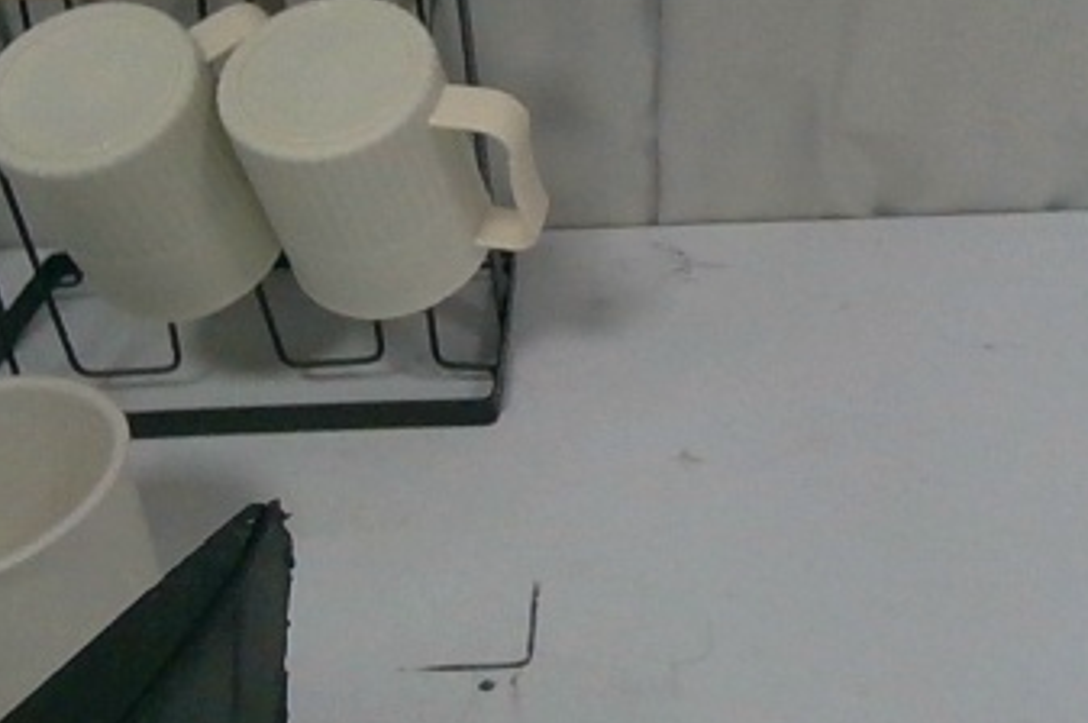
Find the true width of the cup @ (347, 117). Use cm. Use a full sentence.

The cup @ (347, 117) is roughly 9 centimetres across.

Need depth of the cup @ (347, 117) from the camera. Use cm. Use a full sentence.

In this image, the depth of the cup @ (347, 117) is roughly 42 centimetres.

